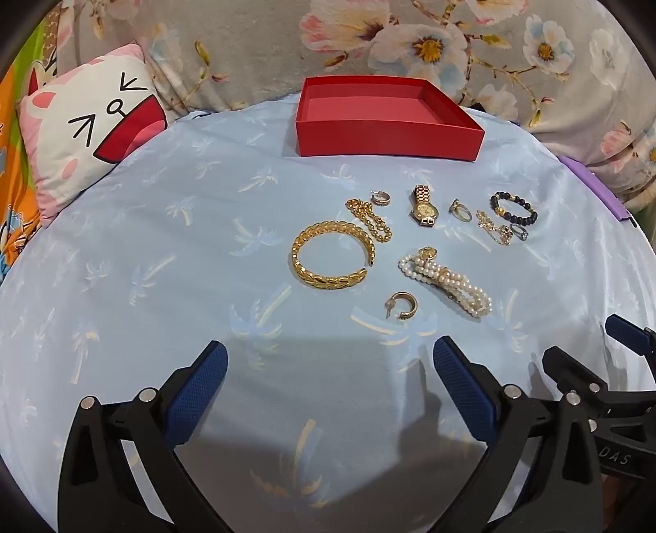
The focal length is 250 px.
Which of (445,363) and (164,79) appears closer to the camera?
(445,363)

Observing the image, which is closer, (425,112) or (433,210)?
(433,210)

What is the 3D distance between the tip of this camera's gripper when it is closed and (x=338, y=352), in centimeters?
1.3

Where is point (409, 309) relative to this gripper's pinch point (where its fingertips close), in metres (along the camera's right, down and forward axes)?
(0.049, -0.008, 0.016)

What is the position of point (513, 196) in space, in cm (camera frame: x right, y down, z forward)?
(22.6, -8.6, 23.9)

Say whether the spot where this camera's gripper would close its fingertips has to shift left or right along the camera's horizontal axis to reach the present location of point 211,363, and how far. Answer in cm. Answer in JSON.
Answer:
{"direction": "left", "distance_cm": 4.9}

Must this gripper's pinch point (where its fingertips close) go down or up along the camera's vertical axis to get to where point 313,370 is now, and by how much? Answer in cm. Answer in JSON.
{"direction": "down", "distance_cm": 1.9}

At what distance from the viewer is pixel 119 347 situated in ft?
0.400

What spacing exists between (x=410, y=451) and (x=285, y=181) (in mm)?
249

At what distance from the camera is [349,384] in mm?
117

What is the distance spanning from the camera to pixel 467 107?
1.513 feet

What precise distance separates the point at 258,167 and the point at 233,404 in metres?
0.251

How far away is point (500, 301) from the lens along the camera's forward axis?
0.148 m

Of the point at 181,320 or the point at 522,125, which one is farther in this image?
the point at 522,125

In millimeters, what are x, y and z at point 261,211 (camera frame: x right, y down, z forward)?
(-59, -49, 214)

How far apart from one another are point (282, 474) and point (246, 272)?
12.7 centimetres

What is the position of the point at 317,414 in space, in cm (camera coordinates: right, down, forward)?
(-0.5, 7.2, 10.7)

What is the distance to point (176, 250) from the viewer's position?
0.182 metres

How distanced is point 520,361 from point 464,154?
0.275m

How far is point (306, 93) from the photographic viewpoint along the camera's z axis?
1.244ft

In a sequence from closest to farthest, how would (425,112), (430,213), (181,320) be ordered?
1. (181,320)
2. (430,213)
3. (425,112)

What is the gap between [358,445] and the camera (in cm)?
9.6

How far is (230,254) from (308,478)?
15.5cm

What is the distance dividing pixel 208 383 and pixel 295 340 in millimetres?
56

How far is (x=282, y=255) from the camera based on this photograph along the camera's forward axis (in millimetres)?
178

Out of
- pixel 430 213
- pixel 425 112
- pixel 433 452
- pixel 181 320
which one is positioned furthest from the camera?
pixel 425 112

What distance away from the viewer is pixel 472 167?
0.283 m
